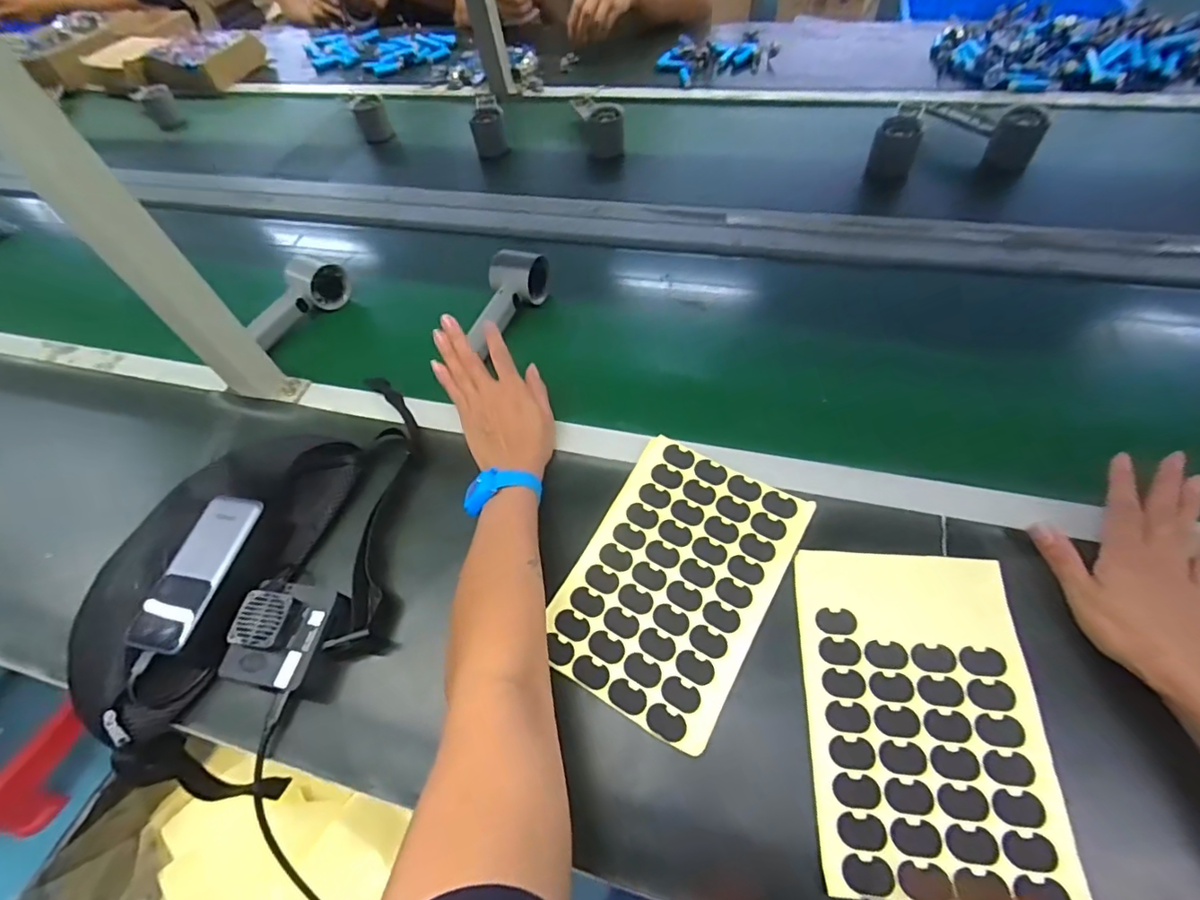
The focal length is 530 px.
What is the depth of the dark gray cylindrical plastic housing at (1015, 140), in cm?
67.5
